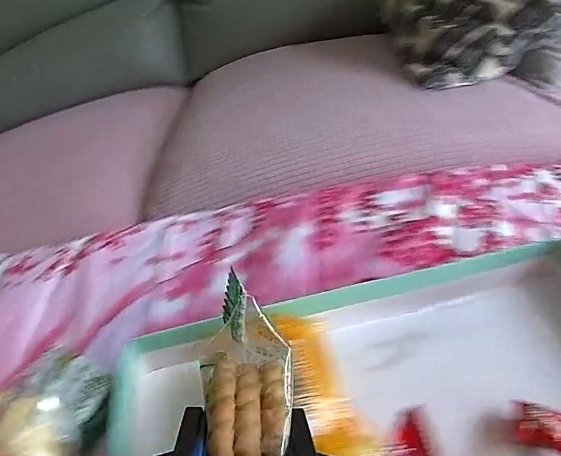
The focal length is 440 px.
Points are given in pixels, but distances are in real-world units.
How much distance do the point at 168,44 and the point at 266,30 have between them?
0.217 metres

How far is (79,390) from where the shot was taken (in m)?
0.233

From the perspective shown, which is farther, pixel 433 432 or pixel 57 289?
pixel 57 289

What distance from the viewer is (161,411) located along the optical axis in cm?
23.3

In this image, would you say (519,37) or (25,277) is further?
(519,37)

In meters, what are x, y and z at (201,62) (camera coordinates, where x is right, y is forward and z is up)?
(-0.163, 0.906, 0.364)

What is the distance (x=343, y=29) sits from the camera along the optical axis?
33.28 inches

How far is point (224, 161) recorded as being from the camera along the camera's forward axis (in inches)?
19.17

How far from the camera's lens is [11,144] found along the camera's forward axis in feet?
2.579

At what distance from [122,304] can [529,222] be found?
1.077 feet

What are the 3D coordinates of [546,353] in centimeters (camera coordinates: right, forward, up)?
(16.0, 22.0, -6.6)

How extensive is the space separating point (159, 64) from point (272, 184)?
2.041 ft

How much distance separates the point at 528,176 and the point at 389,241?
169 mm

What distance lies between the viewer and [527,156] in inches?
15.73

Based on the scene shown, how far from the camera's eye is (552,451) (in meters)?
0.167

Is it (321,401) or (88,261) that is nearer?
(321,401)

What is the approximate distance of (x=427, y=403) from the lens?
0.212m
